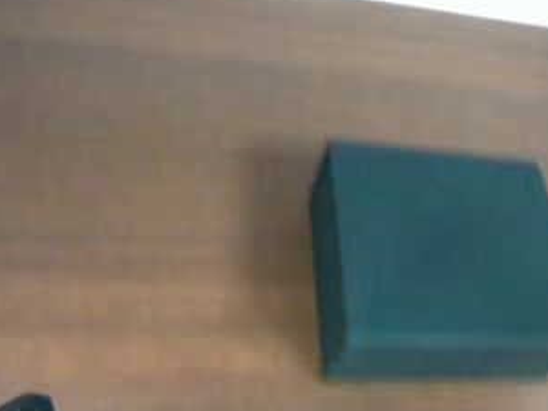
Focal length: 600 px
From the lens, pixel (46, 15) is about 26 inches away.
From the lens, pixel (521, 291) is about 17 inches away.
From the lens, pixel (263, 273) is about 20 inches away.
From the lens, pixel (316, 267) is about 20 inches away.
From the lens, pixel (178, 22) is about 27 inches away.
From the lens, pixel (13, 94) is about 23 inches away.
